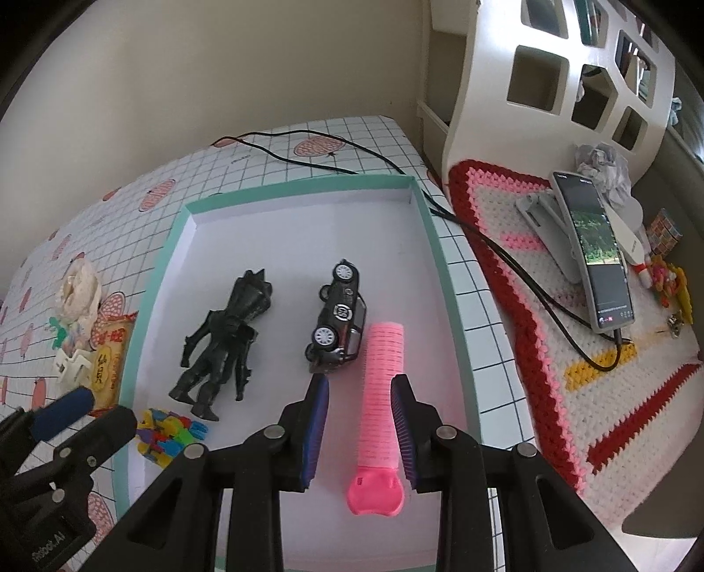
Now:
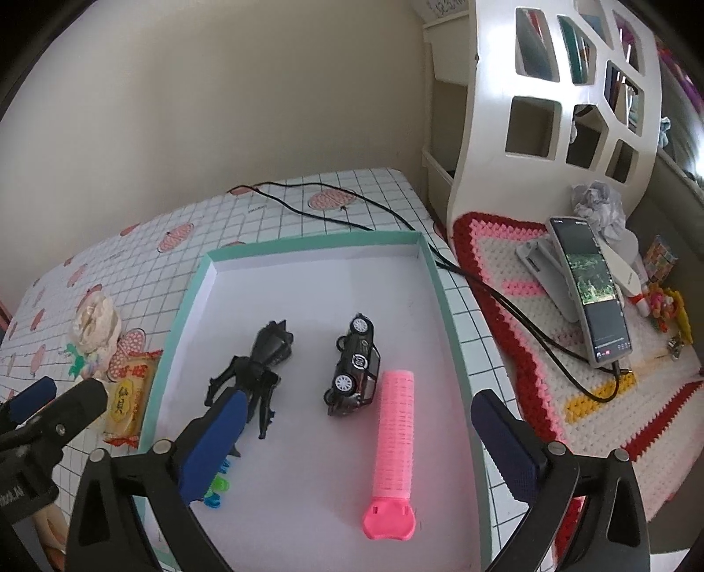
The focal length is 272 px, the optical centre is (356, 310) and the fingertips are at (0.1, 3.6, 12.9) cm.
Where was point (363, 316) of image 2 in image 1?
[347, 262]
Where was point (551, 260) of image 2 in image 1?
[553, 216]
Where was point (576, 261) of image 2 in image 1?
[579, 219]
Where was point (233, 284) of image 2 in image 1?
[212, 236]
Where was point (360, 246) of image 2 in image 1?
[348, 191]
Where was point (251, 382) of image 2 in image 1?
[227, 338]
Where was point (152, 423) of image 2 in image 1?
[130, 389]
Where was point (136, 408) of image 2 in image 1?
[115, 375]
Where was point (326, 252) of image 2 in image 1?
[310, 197]
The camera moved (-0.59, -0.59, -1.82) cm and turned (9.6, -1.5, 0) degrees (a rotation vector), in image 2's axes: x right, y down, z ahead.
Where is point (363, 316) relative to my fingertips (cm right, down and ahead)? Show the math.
Match in image 1: (347, 262)
Lens distortion: small
With the camera's turn undone = (347, 262) rotated by (-9.6, 1.5, 0) degrees = (354, 308)
Parallax in x = 354 − 363 = -9 px, too small to triangulate
Estimated depth ≈ 18.9 cm
Right of the camera = (x − centre x) × depth / focal length = (363 − 356) × 18.9 / 272 = 0.5 cm
Down from the camera = (y − centre y) × depth / focal length = (316 − 310) × 18.9 / 272 = 0.4 cm
From the fingertips = (right, down, depth) − fingertips = (0.5, 0.4, 18.9) − (0.1, 3.6, 12.9) = (0.4, -3.2, 6.0) cm
If I closed now, would that point be between the fingertips? no
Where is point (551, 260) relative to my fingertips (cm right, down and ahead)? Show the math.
Match in image 1: (553, 216)
Lens distortion: too large to triangulate
Estimated depth ≈ 24.7 cm
Right of the camera ≈ 22.1 cm
Down from the camera ≈ -5.7 cm
From the fingertips = (right, down, depth) − fingertips = (22.1, -5.7, 24.7) − (0.1, 3.6, 12.9) = (22.0, -9.3, 11.8) cm
If I closed now, would that point be between the fingertips? no
